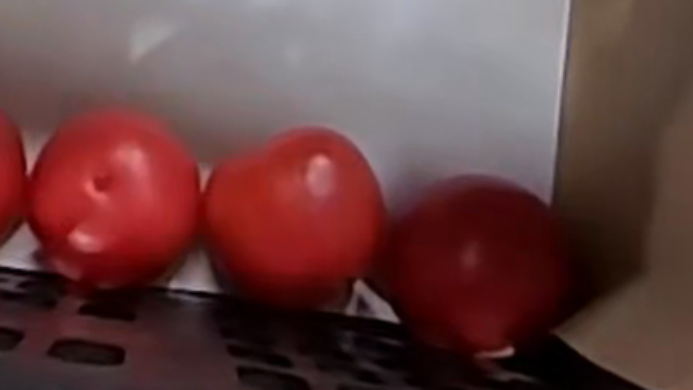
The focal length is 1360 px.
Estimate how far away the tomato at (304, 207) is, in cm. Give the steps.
Edge pixels: (201, 217), (386, 217)
Physical span ≈ 6.8 cm
Apparent span = 386 - 201 = 185 px
Depth = focal length * physical span / apparent span = 1360 * 6.8 / 185 = 50.0 cm
